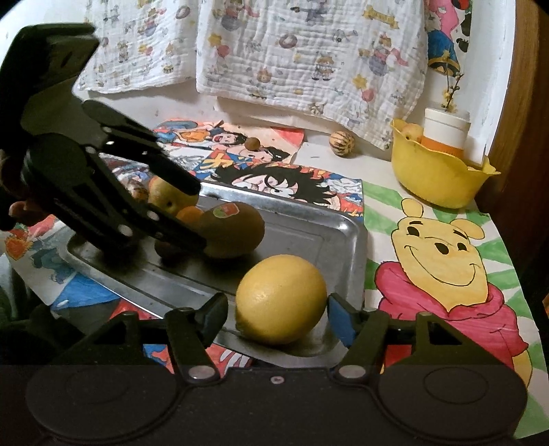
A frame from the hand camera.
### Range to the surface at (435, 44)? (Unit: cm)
Roughly 32.3 cm.

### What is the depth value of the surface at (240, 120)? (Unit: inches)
It's 21.7 in away.

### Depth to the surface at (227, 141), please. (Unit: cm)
It's about 50.7 cm away.

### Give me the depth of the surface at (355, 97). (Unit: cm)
The camera is 42.7 cm from the surface at (355, 97).

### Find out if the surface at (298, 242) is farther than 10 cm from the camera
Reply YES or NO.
YES

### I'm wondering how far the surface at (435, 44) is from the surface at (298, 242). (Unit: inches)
Roughly 19.1 in in a straight line.

